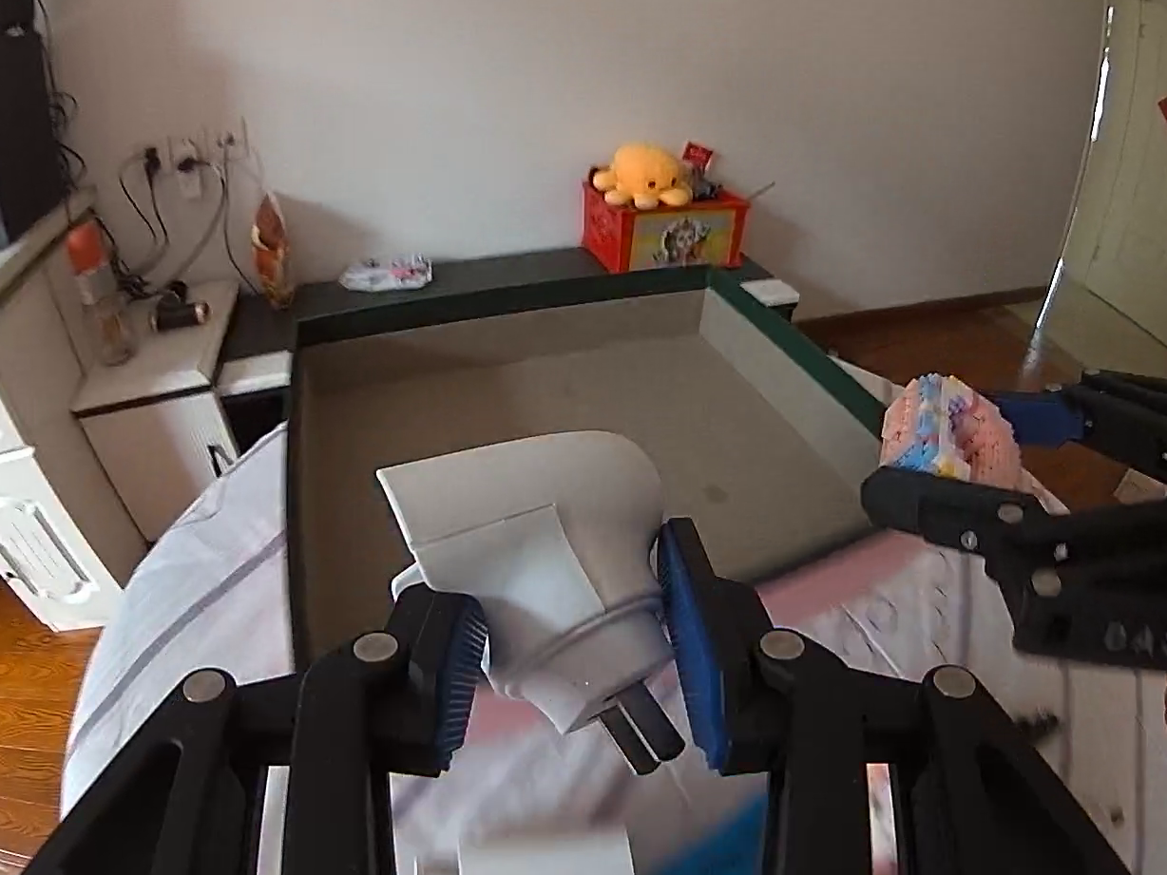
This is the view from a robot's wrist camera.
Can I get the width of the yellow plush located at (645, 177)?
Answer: 7.5 inches
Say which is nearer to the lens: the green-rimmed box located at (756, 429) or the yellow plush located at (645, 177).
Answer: the green-rimmed box
